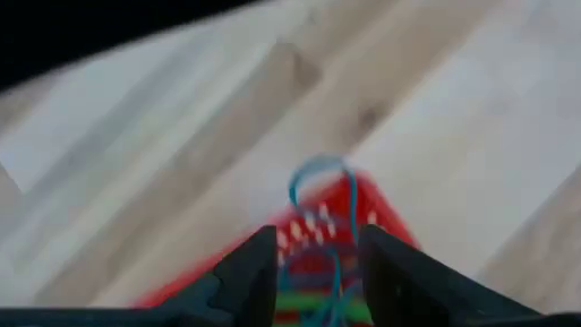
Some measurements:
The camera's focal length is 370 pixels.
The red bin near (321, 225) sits 0.190m from the camera.
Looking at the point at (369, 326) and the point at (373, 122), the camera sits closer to the point at (369, 326).
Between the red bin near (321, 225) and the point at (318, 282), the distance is 0.029m.
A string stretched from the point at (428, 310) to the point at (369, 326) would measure 0.125m.
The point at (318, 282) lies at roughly 0.182m from the camera.
